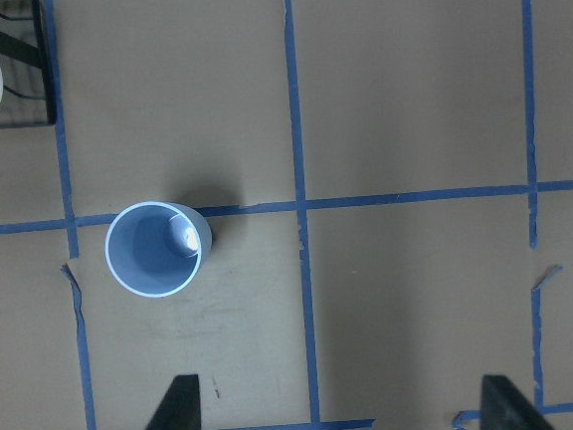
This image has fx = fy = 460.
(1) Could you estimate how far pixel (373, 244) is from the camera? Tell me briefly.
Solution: Roughly 47.4 centimetres.
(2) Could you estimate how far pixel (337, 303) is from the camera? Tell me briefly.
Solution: Roughly 47.9 centimetres.
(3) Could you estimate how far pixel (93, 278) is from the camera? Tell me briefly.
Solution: Roughly 48.6 centimetres.
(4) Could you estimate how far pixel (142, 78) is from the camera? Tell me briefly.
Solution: Roughly 47.0 centimetres.
